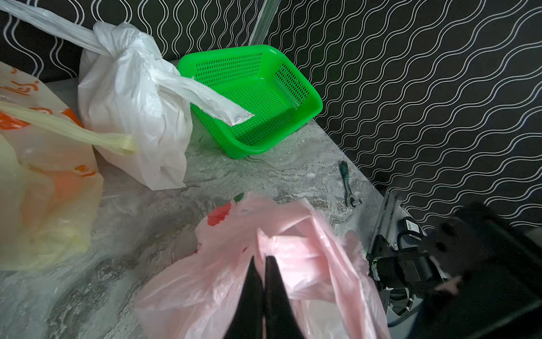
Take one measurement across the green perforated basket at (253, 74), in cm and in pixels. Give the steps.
Real size ~ 26.7 cm
Opposite edges: (215, 50), (283, 138)
Size in pixels = sqrt((283 - 215)**2 + (138 - 50)**2) = 111 px
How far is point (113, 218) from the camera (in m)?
0.31
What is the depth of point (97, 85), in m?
0.27
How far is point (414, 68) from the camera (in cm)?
50.9
